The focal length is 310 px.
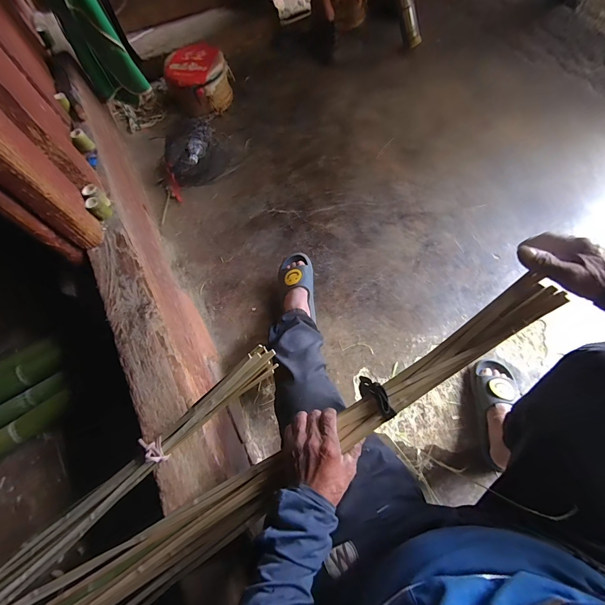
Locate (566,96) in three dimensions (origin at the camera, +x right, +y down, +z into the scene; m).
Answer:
(1.142, -0.892, 1.336)

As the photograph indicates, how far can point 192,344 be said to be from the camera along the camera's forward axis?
73.6 centimetres

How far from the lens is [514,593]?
239mm

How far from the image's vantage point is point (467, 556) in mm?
296

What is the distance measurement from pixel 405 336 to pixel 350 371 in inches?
7.60

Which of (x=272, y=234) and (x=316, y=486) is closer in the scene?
(x=316, y=486)

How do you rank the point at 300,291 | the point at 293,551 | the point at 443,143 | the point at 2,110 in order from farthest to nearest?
the point at 443,143 > the point at 300,291 > the point at 2,110 > the point at 293,551

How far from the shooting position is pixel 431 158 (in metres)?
1.224

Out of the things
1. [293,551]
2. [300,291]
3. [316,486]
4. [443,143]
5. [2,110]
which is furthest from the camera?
[443,143]

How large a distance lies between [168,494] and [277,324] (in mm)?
414

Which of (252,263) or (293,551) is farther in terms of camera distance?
(252,263)

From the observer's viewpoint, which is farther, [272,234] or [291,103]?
[291,103]

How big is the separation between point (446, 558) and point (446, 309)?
72.7cm

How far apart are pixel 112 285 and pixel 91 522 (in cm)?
45.8

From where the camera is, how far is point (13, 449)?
0.785 metres

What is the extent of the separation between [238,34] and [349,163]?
1100mm

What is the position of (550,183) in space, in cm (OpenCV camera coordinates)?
(96.7, -46.6, 120.5)

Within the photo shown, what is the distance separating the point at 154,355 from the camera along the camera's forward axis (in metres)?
0.619

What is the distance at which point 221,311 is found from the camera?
0.989 metres

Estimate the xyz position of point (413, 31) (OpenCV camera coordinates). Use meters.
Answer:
(0.543, -1.324, 1.506)

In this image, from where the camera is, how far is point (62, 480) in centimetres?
76.9

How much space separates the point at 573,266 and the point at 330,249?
0.774m

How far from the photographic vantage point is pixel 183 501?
0.514 meters
